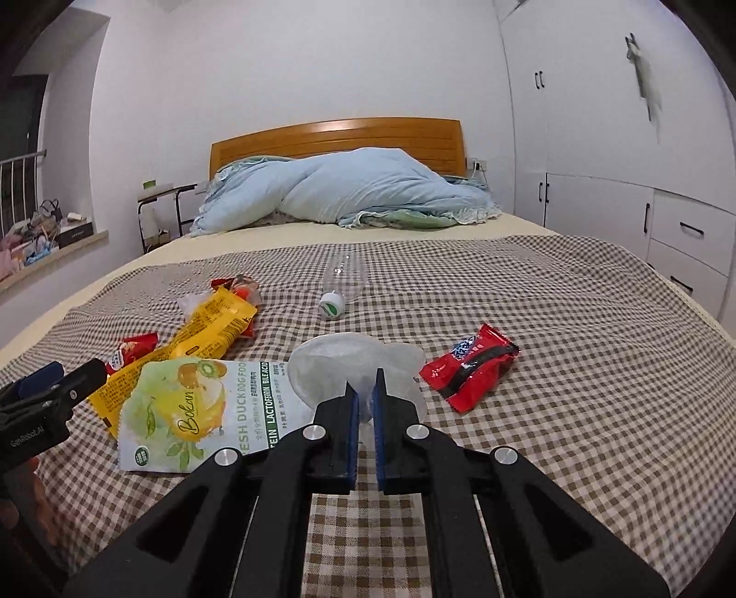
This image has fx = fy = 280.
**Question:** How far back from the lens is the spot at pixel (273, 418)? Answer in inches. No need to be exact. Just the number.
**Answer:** 7

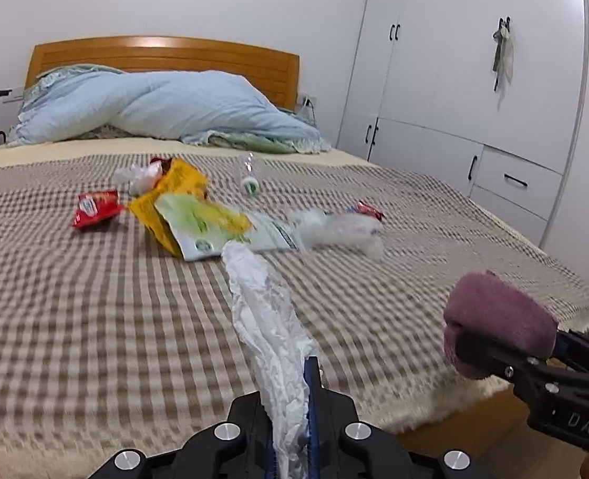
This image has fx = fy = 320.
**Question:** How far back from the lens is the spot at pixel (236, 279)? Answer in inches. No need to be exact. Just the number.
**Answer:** 4

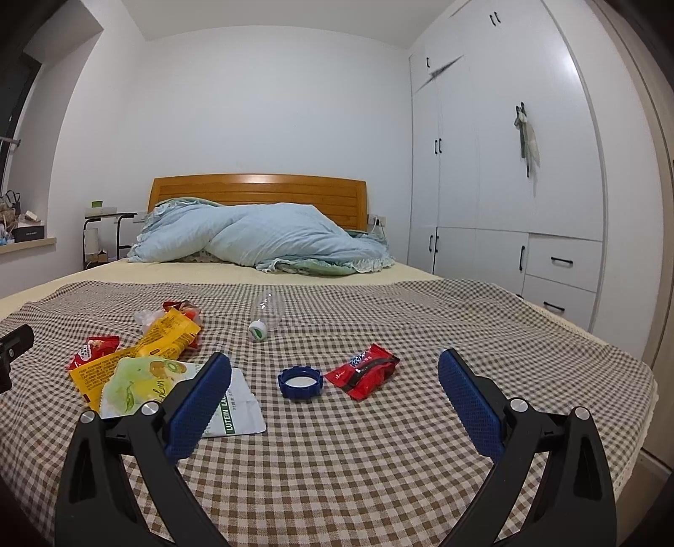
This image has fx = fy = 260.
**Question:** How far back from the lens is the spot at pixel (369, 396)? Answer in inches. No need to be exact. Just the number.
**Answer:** 11

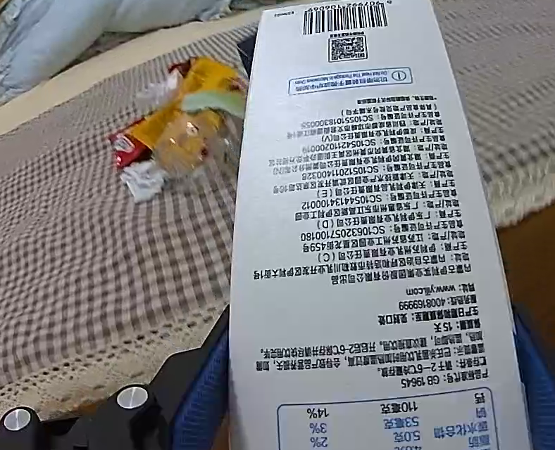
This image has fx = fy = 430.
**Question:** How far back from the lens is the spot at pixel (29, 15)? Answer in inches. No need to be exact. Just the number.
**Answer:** 53

